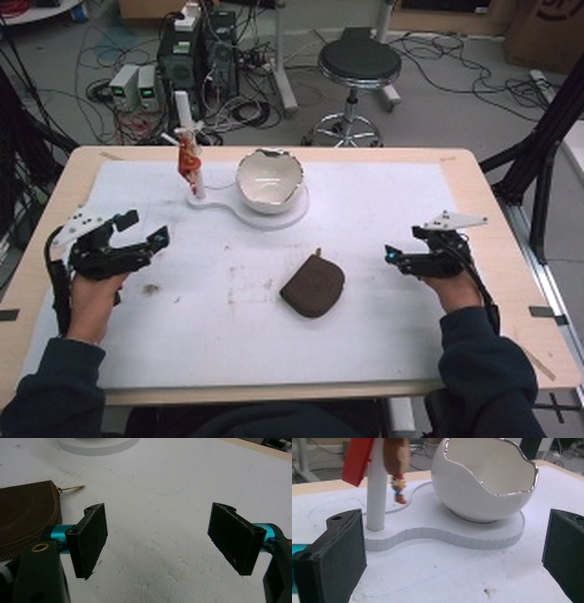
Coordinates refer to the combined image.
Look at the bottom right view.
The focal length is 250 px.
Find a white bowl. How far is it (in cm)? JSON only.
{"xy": [485, 475], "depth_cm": 37.4}
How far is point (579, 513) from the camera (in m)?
0.447
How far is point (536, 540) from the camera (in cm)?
34.5
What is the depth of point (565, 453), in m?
3.610
